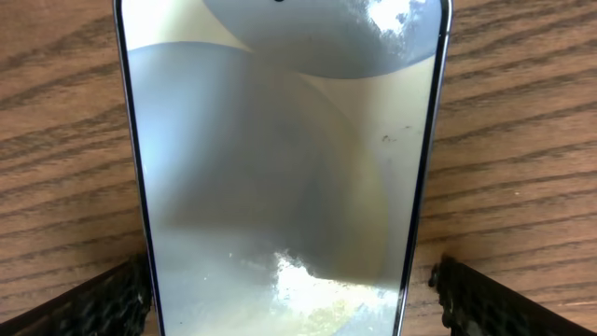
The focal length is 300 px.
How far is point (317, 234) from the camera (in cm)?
9.0
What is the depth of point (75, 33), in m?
0.077
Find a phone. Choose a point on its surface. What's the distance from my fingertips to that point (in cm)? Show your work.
Where the fingertips would meet: at (296, 276), depth ≈ 9.5 cm
Phone: at (283, 88), depth ≈ 7.8 cm
Ahead = object depth - fingertip depth = 7.8 - 9.5 = -1.7 cm
Right of the fingertips ≈ -0.3 cm
Down from the fingertips ≈ -5.4 cm
Distance = √(ahead² + right² + down²) = √((-1.7)² + (-0.3)² + (-5.4)²) = 5.7 cm
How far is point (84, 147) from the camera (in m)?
0.086
